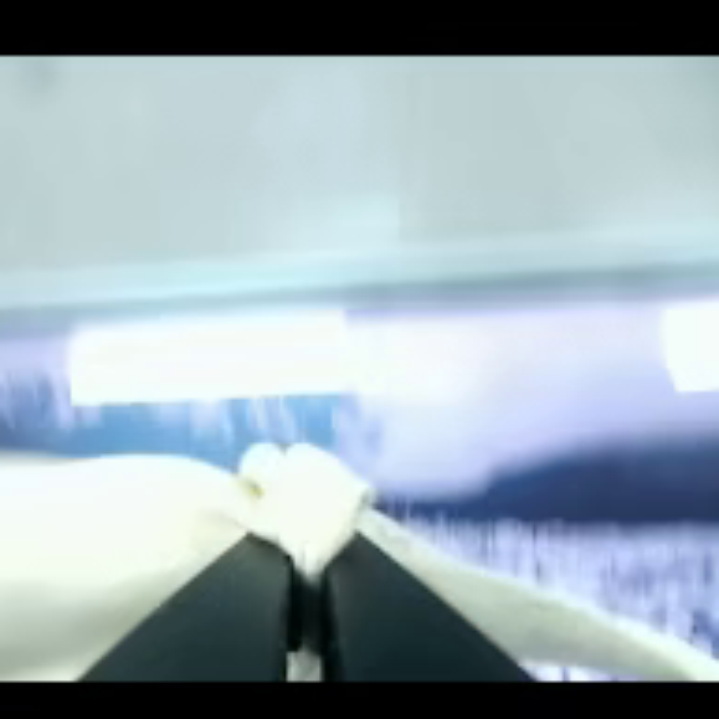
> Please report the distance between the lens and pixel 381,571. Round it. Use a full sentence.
The depth of pixel 381,571 is 13 centimetres.
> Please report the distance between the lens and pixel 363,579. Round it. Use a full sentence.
The depth of pixel 363,579 is 13 centimetres.
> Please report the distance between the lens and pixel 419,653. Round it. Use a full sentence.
The depth of pixel 419,653 is 10 centimetres.
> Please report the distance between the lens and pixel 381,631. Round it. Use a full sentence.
The depth of pixel 381,631 is 11 centimetres.
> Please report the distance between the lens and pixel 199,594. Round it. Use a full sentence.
The depth of pixel 199,594 is 12 centimetres.
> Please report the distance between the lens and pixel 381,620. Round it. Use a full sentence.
The depth of pixel 381,620 is 11 centimetres.
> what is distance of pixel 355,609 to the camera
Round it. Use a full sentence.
In camera coordinates, pixel 355,609 has a depth of 12 centimetres.
